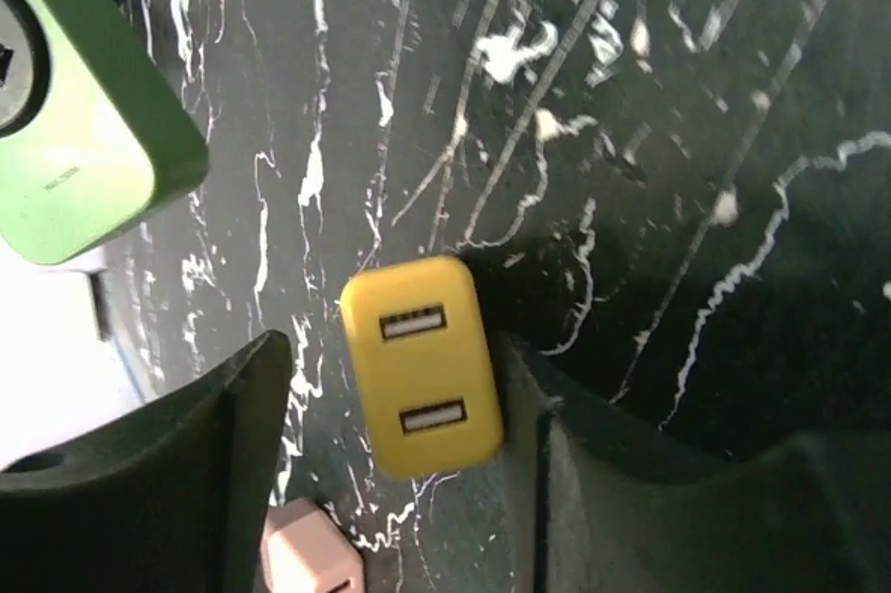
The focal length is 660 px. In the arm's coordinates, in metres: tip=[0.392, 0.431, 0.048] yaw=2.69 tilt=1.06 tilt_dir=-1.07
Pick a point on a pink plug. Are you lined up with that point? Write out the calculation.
Pink plug: at (312, 568)
Where the gripper would land if lowered vertically: (472, 318)
Gap right in the picture ≈ -0.071 m
Gap up in the picture ≈ -0.127 m
Picture right, in the arm's axes = (cos(yaw), sin(yaw)) = (cos(2.69), sin(2.69)) = (-0.900, 0.436)
Picture up, in the arm's axes = (-sin(yaw), cos(yaw)) = (-0.436, -0.900)
Move = gap right * picture right + gap up * picture up = -0.071 * (-0.900, 0.436) + (-0.127) * (-0.436, -0.900) = (0.119, 0.083) m
New position = tip + move = (0.392, 0.431) + (0.119, 0.083) = (0.511, 0.514) m
Distance to move = sqrt(0.119^2 + 0.083^2) = 0.145 m
Lined up (within 0.02 m)? 0.145 >= 0.02, so no
